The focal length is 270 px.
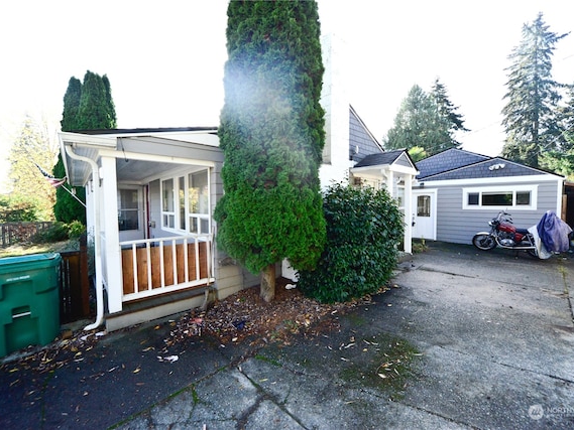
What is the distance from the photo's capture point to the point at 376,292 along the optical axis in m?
4.78

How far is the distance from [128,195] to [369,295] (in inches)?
268

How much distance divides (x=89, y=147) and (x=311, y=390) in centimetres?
361

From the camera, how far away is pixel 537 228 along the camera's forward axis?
7.46m

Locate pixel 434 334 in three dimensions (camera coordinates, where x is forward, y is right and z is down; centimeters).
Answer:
(331, 178, 146)

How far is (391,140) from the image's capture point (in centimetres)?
2524

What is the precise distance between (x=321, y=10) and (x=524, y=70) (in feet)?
84.7

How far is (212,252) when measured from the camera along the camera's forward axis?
4263mm

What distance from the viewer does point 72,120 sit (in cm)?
1076

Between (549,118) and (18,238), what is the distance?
1318 inches

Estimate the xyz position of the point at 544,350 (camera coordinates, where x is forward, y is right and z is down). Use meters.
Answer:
(2.93, 2.73, 1.45)

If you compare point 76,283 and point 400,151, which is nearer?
point 76,283

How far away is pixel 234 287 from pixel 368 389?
265 cm

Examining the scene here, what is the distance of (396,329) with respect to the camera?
3.44m

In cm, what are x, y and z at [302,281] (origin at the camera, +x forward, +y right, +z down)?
(453, 25, 112)

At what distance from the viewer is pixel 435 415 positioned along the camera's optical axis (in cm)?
204

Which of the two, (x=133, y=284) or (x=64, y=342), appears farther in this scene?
(x=133, y=284)

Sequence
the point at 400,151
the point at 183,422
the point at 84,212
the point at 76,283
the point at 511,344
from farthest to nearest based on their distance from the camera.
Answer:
the point at 84,212
the point at 400,151
the point at 76,283
the point at 511,344
the point at 183,422

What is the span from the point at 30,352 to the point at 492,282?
7.33 metres

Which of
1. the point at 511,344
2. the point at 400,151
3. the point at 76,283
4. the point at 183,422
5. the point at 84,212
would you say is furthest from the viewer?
the point at 84,212

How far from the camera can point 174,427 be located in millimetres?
1939

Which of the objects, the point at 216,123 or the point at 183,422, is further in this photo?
the point at 216,123

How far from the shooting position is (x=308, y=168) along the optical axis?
371cm
